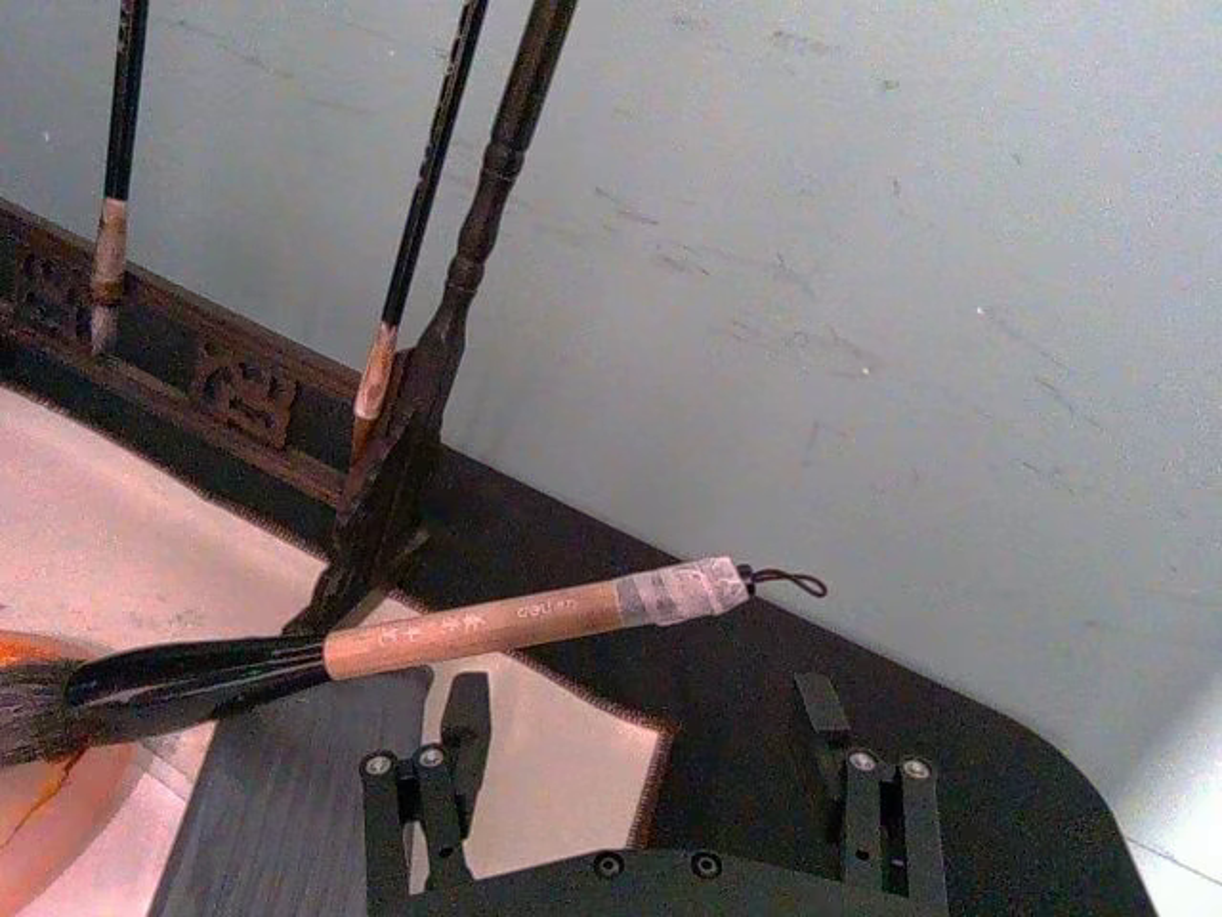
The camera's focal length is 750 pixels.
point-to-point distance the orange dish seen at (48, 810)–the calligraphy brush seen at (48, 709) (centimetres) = 3.9
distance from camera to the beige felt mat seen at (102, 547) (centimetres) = 31.5
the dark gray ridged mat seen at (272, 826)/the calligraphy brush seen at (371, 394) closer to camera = dark gray ridged mat
